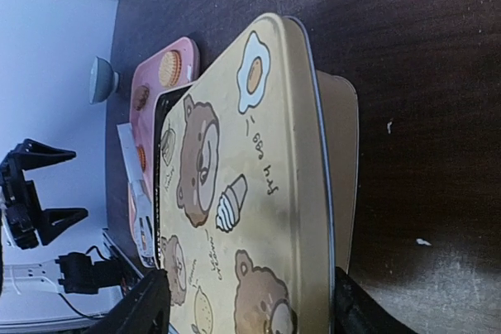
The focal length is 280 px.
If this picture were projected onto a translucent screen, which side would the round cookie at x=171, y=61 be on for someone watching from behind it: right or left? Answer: right
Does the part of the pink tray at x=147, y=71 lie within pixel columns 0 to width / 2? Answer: yes
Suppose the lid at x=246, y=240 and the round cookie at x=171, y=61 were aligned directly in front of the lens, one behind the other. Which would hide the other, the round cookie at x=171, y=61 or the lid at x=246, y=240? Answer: the lid
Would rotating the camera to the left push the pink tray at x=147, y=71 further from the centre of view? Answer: no
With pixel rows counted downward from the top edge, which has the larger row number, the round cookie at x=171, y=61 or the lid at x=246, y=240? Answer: the lid
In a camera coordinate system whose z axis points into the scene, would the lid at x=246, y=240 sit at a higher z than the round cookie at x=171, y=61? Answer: no
